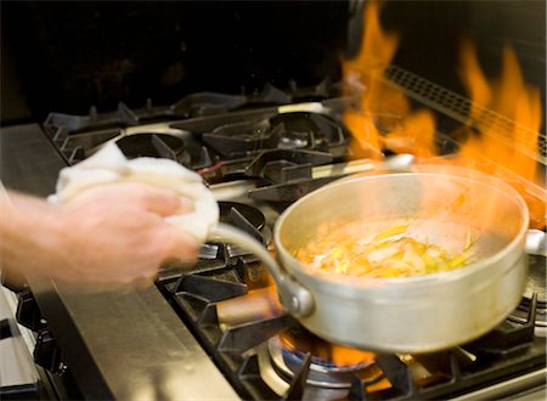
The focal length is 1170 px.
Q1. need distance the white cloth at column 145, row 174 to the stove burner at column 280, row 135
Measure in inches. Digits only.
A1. 26.4

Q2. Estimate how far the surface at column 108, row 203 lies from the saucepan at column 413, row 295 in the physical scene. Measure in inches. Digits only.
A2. 11.9

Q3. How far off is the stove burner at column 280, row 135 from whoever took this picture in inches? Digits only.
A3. 70.7

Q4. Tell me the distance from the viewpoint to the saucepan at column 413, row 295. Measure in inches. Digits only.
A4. 43.7

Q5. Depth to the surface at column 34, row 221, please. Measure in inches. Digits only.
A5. 44.3

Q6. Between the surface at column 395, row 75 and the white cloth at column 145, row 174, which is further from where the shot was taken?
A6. surface at column 395, row 75

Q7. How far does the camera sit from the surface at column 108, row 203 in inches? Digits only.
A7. 44.0

